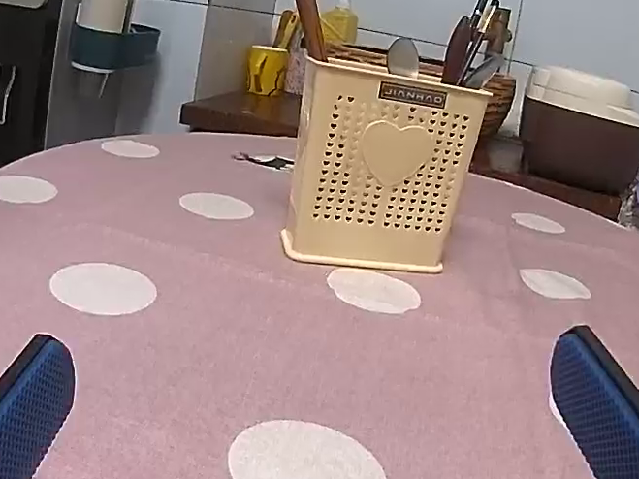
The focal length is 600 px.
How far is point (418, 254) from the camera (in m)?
0.480
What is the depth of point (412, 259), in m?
0.480
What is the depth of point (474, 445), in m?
0.268
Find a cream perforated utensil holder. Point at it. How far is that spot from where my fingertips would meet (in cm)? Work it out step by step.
Where the fingertips would meet: pixel (312, 321), depth ≈ 13.1 cm
Cream perforated utensil holder: pixel (386, 163), depth ≈ 45.0 cm
Ahead = object depth − fingertip depth = 45.0 − 13.1 = 31.9 cm
Right of the fingertips ≈ 5.6 cm
Down from the fingertips ≈ -3.7 cm
Straight-line distance = √(ahead² + right² + down²) = √(31.9² + 5.6² + (-3.7)²) = 32.6 cm
